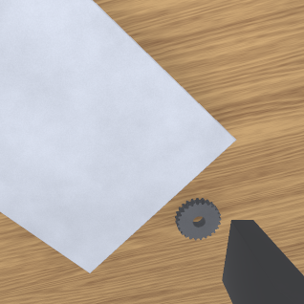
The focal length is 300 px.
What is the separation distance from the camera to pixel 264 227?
11.50 inches

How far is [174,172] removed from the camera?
0.229 metres

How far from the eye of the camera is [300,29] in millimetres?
228

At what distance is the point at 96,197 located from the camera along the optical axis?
0.227 metres

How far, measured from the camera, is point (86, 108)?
19.9 centimetres

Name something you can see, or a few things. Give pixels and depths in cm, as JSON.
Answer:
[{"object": "gear", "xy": [195, 211], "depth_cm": 26.5}, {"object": "box", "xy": [51, 109], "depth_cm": 19.5}]

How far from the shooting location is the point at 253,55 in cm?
22.9

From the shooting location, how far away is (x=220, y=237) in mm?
289

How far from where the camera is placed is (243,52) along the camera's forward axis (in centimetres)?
22.7
